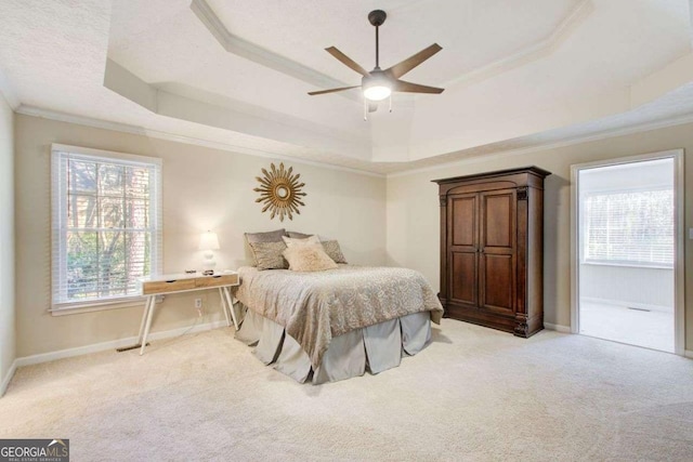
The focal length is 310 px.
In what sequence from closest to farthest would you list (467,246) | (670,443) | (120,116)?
(670,443) < (120,116) < (467,246)

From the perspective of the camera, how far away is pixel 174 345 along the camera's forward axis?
333 centimetres

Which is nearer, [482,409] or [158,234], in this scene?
[482,409]

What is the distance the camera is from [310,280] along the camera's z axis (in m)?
2.77

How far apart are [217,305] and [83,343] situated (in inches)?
51.7

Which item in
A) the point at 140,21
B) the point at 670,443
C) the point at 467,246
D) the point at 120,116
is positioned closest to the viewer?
the point at 670,443

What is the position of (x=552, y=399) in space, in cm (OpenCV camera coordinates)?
(151, 124, 226)

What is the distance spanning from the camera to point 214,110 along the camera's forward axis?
3.46 meters

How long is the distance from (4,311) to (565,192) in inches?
226

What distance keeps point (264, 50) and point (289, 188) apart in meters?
2.02

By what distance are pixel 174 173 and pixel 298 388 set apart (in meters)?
2.84

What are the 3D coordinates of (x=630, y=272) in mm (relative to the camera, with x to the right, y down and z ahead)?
(4806, 696, 5203)

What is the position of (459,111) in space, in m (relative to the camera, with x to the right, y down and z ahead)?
(1.46, -1.54, 3.98)

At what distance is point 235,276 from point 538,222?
380 cm

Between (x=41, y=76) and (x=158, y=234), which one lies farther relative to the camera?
(x=158, y=234)

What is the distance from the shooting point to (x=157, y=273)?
139 inches

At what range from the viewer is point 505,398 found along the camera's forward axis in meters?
2.27

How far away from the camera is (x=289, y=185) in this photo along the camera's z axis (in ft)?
15.2

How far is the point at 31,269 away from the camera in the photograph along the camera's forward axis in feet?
9.45

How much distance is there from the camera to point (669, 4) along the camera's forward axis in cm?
216

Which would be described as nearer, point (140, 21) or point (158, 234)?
point (140, 21)

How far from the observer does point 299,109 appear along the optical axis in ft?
12.4

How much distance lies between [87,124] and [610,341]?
240 inches
